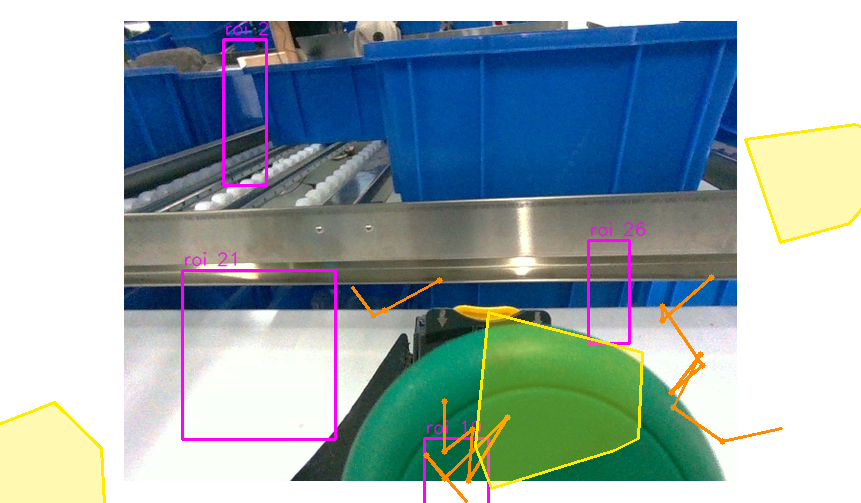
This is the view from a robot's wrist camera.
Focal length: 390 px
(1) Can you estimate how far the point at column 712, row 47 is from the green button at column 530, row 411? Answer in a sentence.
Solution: A straight line from the green button at column 530, row 411 to the point at column 712, row 47 would be 39.7 centimeters long.
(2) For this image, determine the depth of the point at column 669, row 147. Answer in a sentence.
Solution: The camera sees the point at column 669, row 147 at a depth of 37.1 centimeters.
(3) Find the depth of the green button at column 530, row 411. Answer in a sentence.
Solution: The camera sees the green button at column 530, row 411 at a depth of 6.9 centimeters.
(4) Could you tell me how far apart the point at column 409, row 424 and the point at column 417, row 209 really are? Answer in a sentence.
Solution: distance from the point at column 409, row 424 to the point at column 417, row 209 is roughly 33.3 centimeters
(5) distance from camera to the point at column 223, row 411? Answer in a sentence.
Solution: Relative to the camera, the point at column 223, row 411 sits at a depth of 42.6 centimeters.
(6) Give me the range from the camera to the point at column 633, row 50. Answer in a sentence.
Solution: The point at column 633, row 50 has a depth from the camera of 33.3 centimeters.
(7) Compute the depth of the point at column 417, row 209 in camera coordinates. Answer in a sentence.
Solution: Along the camera's viewing axis, the point at column 417, row 209 is 39.7 centimeters out.
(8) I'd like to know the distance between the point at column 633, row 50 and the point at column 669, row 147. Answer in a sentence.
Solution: The direct distance between the point at column 633, row 50 and the point at column 669, row 147 works out to 10.0 centimeters.
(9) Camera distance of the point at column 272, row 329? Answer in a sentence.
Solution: The depth at the point at column 272, row 329 is 52.2 centimeters.
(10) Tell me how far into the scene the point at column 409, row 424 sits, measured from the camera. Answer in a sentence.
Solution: The depth at the point at column 409, row 424 is 7.4 centimeters.
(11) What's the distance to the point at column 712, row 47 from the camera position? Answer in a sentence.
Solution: The point at column 712, row 47 is at a depth of 32.8 centimeters.
